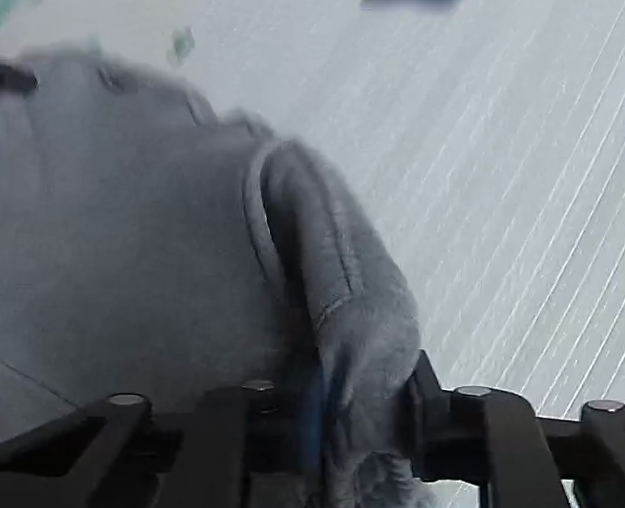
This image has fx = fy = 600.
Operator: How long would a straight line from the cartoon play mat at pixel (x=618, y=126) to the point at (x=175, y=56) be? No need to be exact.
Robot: 29 cm or so.
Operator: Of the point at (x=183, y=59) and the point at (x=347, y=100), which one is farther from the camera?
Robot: That's the point at (x=183, y=59).
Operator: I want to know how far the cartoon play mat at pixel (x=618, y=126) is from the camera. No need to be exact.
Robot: It's roughly 22 cm from the lens.
